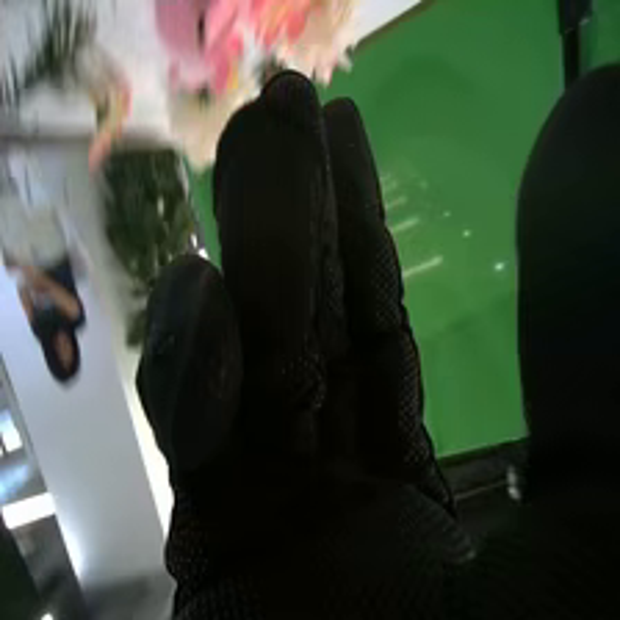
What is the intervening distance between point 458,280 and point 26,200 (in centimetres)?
295.5

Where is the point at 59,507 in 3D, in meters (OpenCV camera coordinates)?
(-2.494, 1.109, 3.049)

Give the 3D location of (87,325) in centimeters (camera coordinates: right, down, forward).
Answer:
(-199.9, 8.7, 274.5)

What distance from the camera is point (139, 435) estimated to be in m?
2.94

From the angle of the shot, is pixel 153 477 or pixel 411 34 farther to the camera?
pixel 153 477

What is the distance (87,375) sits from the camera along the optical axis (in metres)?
2.82

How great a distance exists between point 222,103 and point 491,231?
130.5 cm

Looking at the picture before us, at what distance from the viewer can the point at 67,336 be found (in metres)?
2.44

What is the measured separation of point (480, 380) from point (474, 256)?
0.33 m

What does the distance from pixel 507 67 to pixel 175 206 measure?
9.046 feet

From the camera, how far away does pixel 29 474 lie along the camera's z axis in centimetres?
298.2

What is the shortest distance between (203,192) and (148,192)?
1.84m

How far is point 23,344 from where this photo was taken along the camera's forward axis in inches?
108.12

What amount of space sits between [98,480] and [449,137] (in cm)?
341.7

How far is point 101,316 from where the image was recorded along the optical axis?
2755mm

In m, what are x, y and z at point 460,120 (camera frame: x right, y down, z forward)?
(0.574, -0.409, 1.204)

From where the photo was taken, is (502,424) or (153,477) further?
(153,477)

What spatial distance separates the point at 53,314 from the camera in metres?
2.40

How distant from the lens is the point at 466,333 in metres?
1.37

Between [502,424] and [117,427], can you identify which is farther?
[117,427]

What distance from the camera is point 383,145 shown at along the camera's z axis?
1.26 meters
